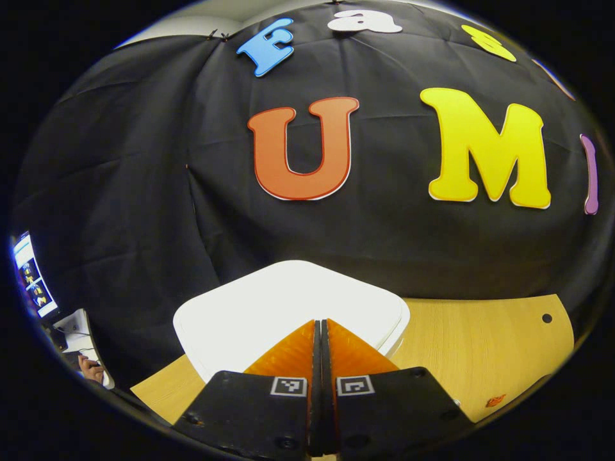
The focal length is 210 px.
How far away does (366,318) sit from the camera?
0.164 m

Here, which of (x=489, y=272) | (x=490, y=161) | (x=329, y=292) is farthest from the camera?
(x=489, y=272)

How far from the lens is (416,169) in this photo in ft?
1.171

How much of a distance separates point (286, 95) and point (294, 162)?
0.229 metres

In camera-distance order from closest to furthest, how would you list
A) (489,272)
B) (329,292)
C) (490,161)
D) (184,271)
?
(329,292) < (490,161) < (489,272) < (184,271)

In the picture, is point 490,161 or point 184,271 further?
point 184,271

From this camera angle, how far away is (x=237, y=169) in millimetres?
536

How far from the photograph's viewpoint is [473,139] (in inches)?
10.78

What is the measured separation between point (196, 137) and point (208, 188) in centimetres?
21.8

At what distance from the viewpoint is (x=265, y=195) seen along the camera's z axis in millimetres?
521

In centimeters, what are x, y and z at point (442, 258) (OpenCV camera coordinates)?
(30.4, 7.1, 38.8)

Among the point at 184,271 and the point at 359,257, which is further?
the point at 184,271

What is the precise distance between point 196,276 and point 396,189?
2.383 ft

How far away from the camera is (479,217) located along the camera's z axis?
0.320 meters

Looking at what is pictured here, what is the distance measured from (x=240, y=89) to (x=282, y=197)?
0.446m

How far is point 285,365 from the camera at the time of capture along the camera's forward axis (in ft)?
0.272

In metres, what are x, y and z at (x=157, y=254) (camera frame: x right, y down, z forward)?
(-0.526, 0.089, 0.568)

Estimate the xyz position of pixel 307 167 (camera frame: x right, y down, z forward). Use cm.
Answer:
(-0.1, -16.5, 45.1)

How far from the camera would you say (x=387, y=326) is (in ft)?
0.481

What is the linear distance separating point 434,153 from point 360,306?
1.197 ft

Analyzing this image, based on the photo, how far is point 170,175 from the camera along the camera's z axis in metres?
0.574

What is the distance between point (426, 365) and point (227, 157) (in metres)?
0.781

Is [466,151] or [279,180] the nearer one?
[466,151]
